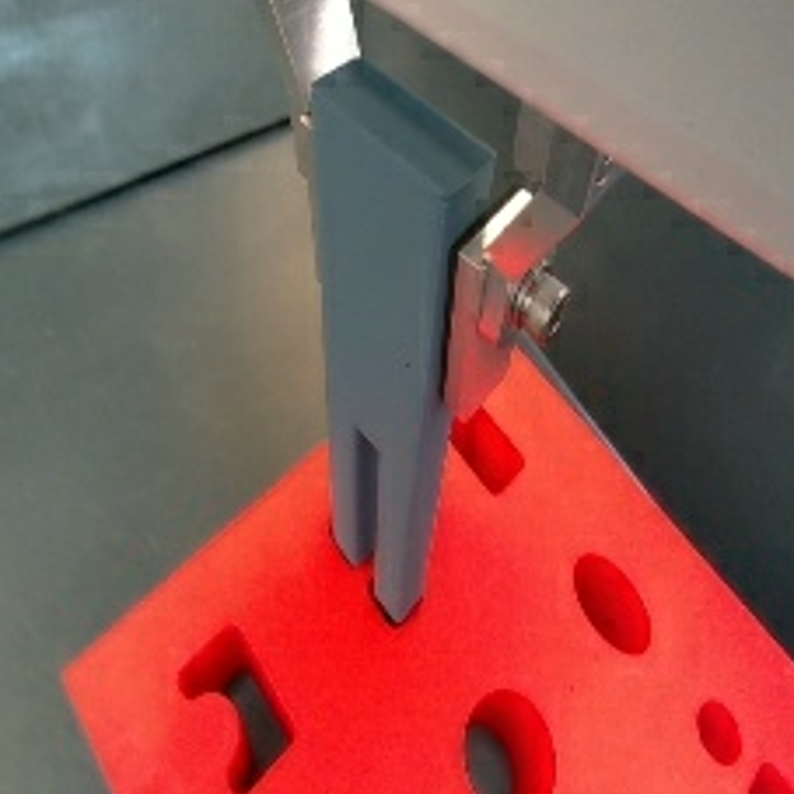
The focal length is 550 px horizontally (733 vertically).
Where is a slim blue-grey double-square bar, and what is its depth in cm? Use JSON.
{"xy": [397, 183], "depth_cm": 10.7}
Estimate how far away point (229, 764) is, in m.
0.191
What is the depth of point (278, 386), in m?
0.319
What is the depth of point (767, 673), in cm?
22.9
